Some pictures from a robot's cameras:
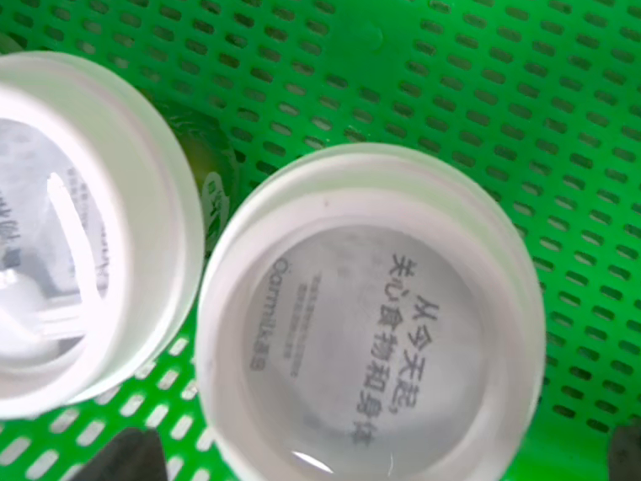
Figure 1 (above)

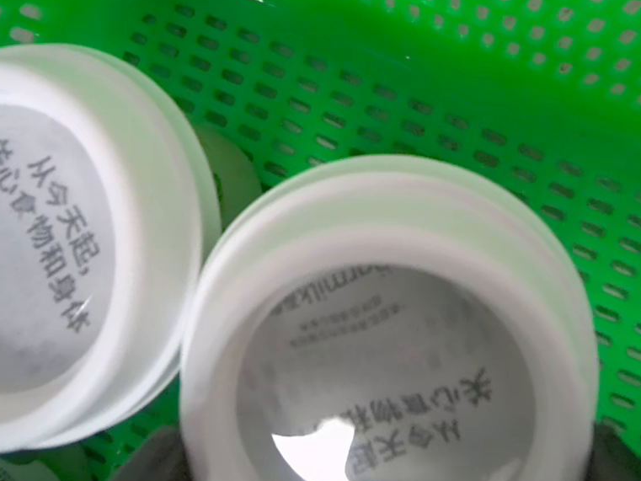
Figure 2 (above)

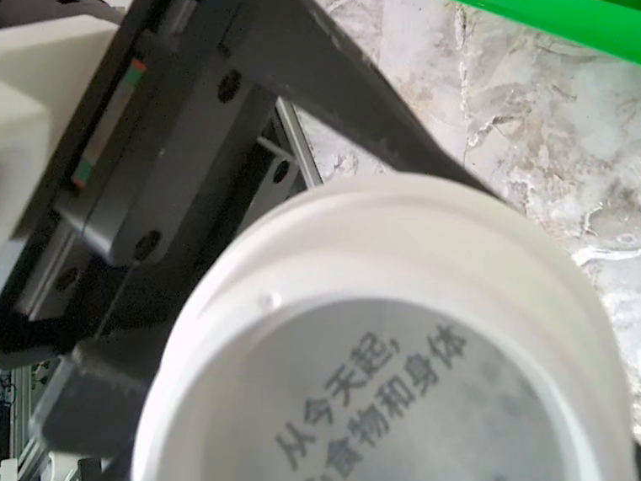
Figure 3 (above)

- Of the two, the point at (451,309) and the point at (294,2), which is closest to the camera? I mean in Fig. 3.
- the point at (451,309)
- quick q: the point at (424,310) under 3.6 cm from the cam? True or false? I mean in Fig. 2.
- false
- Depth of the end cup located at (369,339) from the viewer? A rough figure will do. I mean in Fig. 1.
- roughly 12 cm
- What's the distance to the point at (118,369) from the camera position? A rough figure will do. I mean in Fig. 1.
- roughly 13 cm
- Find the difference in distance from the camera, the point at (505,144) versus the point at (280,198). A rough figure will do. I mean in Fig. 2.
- roughly 7 cm
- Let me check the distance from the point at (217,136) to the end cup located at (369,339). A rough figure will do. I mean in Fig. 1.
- roughly 9 cm
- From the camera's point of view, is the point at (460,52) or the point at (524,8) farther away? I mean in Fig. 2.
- the point at (460,52)
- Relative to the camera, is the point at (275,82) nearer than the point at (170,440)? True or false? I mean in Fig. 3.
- false
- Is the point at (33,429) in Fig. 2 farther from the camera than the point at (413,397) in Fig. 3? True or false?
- true
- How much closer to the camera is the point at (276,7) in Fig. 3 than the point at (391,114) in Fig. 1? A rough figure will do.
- 6 cm
